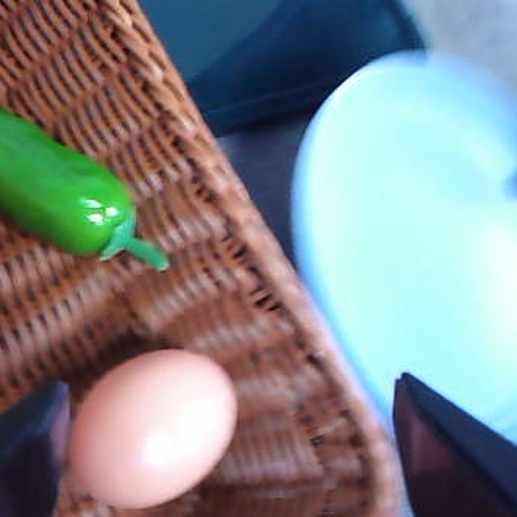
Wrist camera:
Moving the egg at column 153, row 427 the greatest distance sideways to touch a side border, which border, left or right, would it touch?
Right
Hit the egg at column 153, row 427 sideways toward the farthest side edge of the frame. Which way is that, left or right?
Right
